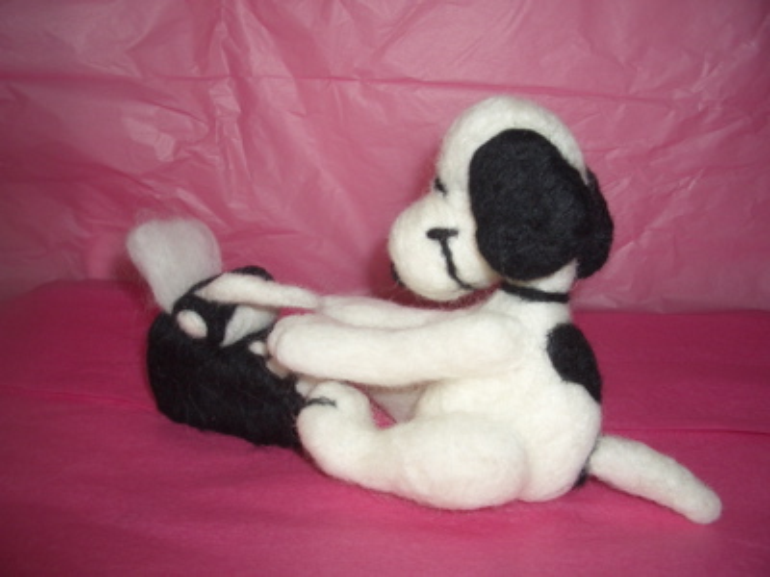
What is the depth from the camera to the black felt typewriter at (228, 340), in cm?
39.9
